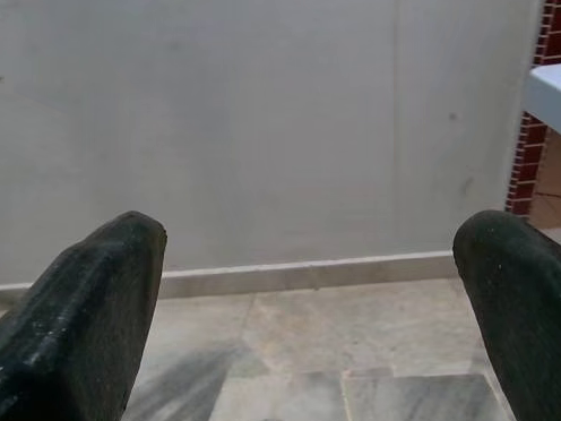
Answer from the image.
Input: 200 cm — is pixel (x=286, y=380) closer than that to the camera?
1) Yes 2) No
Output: 1
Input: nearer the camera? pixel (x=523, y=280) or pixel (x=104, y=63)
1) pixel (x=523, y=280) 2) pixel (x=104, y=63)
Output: 1
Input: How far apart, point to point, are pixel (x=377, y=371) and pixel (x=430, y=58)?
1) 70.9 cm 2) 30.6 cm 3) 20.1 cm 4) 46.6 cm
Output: 1
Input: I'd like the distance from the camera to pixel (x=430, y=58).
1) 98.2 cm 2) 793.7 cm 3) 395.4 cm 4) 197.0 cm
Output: 1
